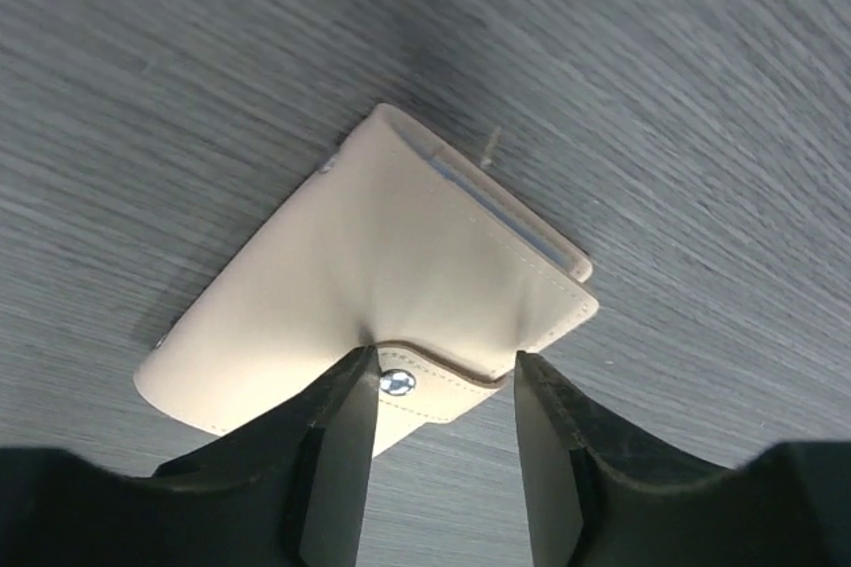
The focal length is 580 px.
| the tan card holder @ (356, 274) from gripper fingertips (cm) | 3 |
